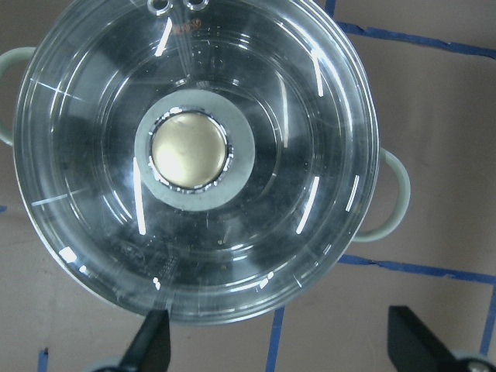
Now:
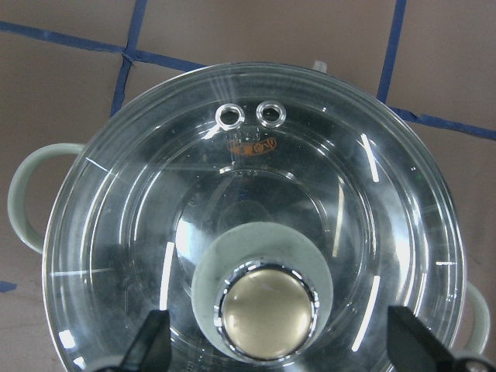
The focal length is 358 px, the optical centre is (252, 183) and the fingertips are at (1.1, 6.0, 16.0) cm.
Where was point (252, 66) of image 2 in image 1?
out of view
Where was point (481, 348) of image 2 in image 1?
[394, 226]
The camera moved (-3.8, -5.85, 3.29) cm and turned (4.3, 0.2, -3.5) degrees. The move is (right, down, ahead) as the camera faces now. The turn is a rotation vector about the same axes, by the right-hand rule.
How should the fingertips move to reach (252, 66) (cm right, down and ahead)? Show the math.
In image 1: out of view, so can't triangulate
Depth ≈ 19.9 cm
Right of the camera = (x - centre x) * depth / focal length = (252 - 252) * 19.9 / 358 = 0.0 cm
Down from the camera = (y - centre y) * depth / focal length = (66 - 183) * 19.9 / 358 = -6.5 cm
Offset = (right, down, depth) - fingertips = (0.0, -6.5, 19.9) - (1.1, 6.0, 16.0) = (-1.1, -12.5, 3.9) cm
Between the fingers? no
